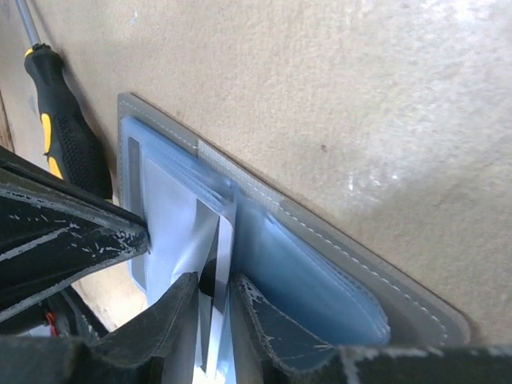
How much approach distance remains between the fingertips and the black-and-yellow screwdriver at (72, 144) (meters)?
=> Roughly 0.084 m
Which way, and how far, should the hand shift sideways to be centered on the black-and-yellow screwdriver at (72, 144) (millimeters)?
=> 73 mm to the left
